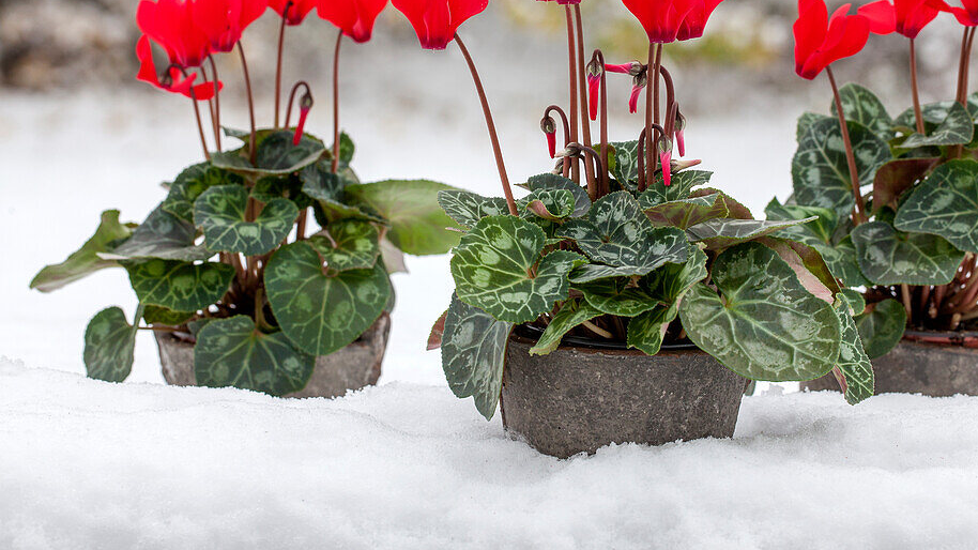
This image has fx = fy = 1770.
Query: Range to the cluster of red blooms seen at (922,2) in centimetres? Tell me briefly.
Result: Approximately 91 centimeters.
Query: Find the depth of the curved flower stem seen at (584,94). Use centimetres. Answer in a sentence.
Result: It's roughly 82 centimeters from the lens.
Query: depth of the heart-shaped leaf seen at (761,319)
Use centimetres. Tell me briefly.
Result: Close to 78 centimeters.
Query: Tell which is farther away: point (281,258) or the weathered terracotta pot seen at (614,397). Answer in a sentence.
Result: The farther one is point (281,258).
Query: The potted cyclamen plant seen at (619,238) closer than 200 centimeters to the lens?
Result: Yes.
